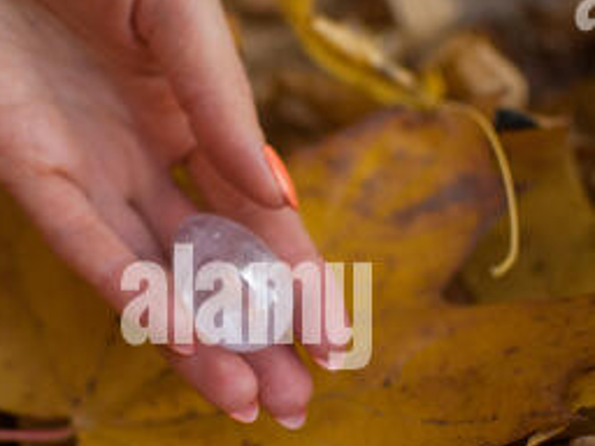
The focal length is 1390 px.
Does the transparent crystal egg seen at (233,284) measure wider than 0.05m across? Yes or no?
no
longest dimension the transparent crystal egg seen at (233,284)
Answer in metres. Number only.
0.035
